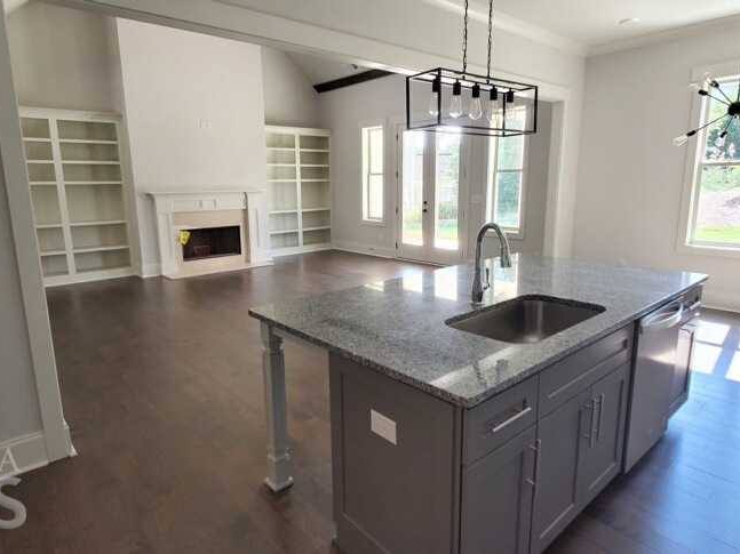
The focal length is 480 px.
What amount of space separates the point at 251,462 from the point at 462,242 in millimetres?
5320

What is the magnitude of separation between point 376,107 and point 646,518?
7.03 m

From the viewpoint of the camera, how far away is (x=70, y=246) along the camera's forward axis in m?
6.26

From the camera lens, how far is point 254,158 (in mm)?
7353

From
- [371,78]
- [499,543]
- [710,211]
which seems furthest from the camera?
[371,78]

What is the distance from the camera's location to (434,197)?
7.34 metres

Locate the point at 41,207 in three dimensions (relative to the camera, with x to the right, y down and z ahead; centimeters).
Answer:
(-422, -90, 625)

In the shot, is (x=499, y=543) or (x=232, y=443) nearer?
(x=499, y=543)

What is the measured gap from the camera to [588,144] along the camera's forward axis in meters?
5.59

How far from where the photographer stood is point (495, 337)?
2.10 meters

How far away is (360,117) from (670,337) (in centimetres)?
675

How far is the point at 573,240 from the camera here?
5923mm

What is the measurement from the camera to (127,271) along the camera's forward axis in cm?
680

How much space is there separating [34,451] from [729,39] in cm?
624

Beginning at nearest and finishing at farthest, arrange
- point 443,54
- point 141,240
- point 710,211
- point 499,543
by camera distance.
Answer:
1. point 499,543
2. point 443,54
3. point 710,211
4. point 141,240

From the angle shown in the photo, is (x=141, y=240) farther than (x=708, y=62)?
Yes

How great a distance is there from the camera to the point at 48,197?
6.27 metres

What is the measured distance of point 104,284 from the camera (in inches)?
246

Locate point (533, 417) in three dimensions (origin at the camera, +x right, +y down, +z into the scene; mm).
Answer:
(495, 426, 1445)

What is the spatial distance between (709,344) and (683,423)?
1.58 m

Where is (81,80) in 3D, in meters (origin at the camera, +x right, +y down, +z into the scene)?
(-3.77, -2.57, 6.34)

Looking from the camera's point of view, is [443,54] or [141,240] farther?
[141,240]

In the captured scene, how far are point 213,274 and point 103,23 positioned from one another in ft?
11.7
